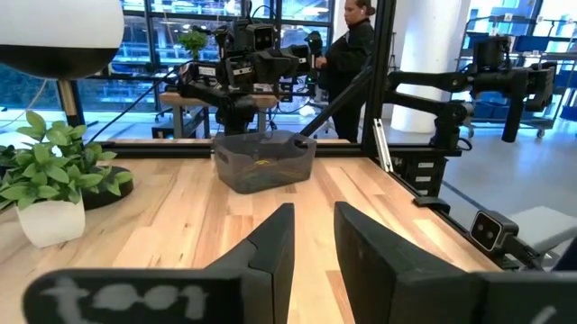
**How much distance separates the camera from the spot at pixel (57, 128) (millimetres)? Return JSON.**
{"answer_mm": 351}

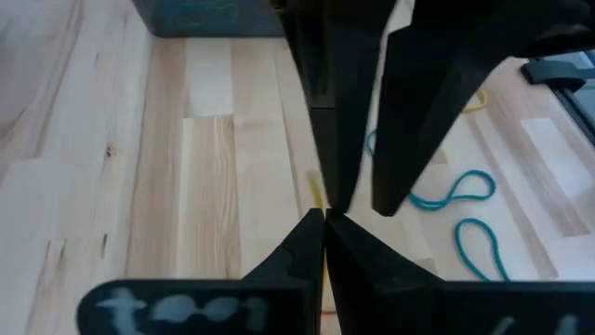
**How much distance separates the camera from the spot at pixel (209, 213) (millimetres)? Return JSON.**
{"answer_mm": 224}

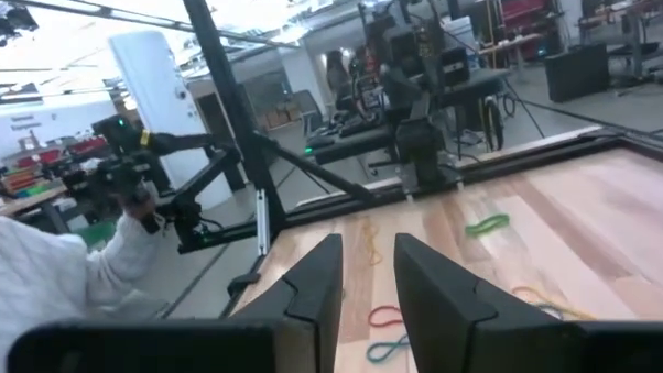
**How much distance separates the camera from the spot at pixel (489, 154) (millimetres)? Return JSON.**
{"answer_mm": 856}

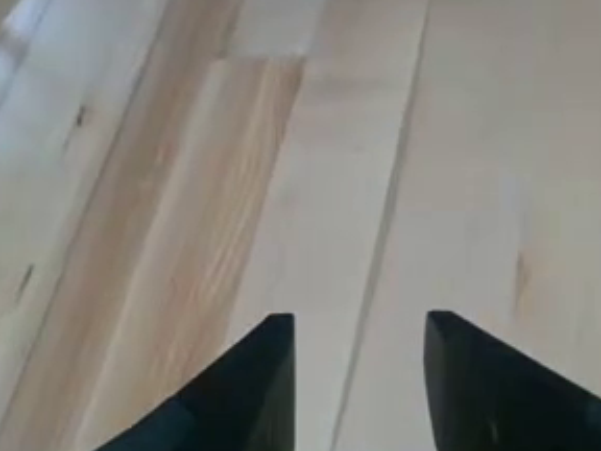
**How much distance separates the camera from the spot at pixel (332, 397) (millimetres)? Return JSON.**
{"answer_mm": 198}

